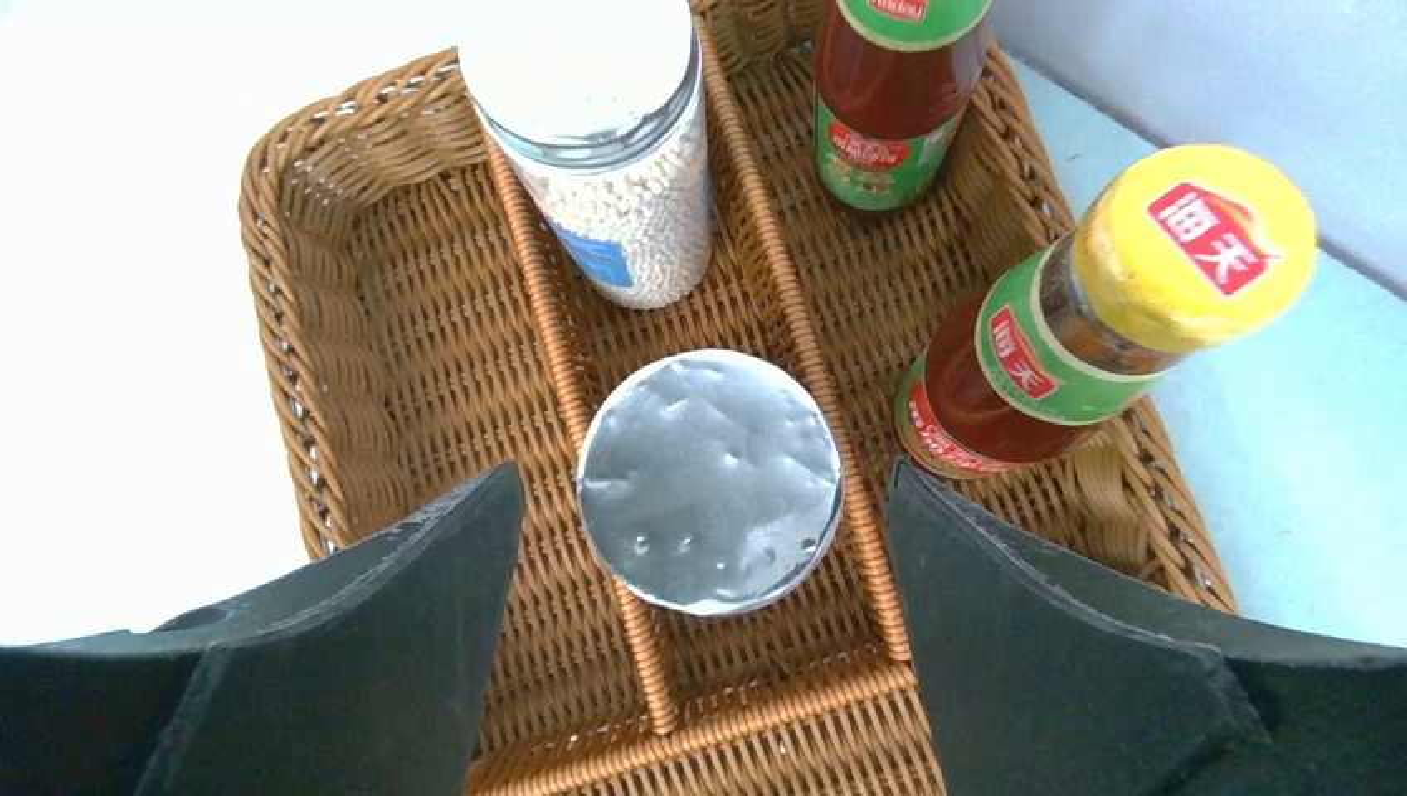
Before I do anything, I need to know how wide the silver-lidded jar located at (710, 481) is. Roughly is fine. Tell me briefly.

56 millimetres

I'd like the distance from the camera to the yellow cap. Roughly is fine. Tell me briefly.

112 millimetres.

